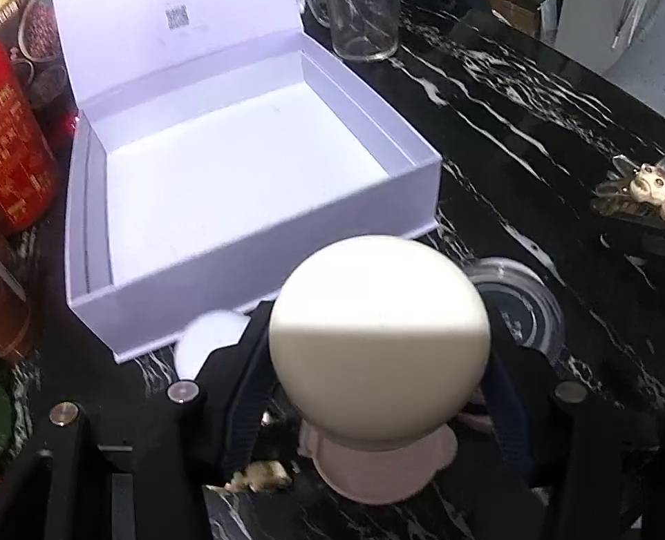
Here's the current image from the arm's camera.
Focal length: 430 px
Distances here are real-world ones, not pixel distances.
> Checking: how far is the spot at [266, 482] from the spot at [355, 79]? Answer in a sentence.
It comes to 10.6 inches.
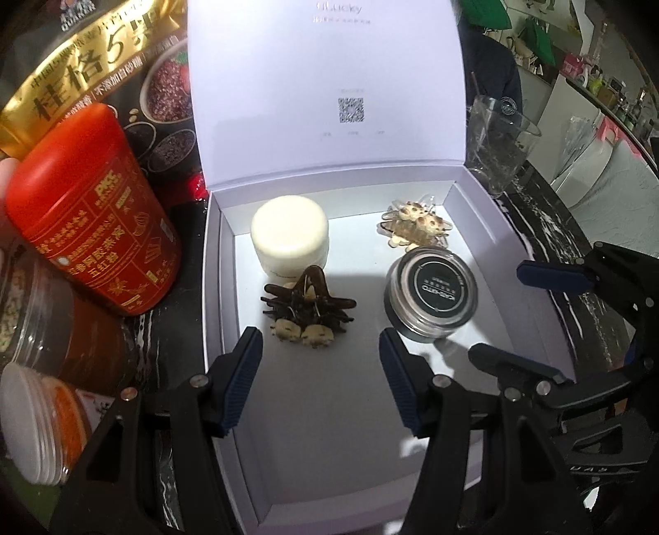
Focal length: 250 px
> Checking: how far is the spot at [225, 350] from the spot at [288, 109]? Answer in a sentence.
It comes to 6.4 inches.
